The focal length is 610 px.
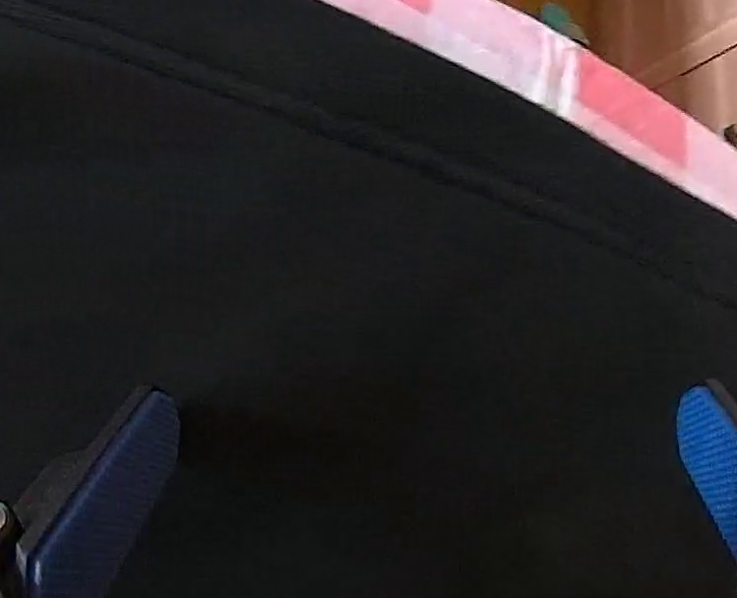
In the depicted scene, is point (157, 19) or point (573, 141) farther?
point (573, 141)

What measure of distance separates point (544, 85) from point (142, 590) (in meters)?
0.17

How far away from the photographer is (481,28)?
16.5 cm

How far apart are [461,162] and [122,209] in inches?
3.06

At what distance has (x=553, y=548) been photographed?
0.480 ft

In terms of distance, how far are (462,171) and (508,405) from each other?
0.06m

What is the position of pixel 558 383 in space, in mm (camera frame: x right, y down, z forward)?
(48, 22, 149)

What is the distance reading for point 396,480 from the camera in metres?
0.13

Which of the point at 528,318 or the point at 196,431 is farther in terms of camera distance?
the point at 528,318

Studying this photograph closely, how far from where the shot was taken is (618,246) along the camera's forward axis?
156mm

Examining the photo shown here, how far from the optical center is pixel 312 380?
0.13 meters

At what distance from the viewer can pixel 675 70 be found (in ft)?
2.83

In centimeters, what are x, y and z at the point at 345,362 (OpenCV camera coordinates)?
(-0.5, 1.4, 13.0)

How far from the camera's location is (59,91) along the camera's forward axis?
0.356 feet

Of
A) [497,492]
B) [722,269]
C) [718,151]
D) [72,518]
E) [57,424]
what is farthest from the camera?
[718,151]

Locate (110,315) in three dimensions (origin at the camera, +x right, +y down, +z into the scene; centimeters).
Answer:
(-5.1, 0.4, 11.3)

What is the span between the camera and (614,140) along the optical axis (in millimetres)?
179

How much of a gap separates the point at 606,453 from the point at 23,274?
148 mm

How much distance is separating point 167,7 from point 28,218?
54 mm

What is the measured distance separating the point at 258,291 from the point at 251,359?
0.01m

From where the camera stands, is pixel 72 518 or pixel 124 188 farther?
pixel 124 188

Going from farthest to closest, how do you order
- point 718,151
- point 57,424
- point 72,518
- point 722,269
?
point 718,151 > point 722,269 > point 57,424 > point 72,518

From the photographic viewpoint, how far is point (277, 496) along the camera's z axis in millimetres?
124
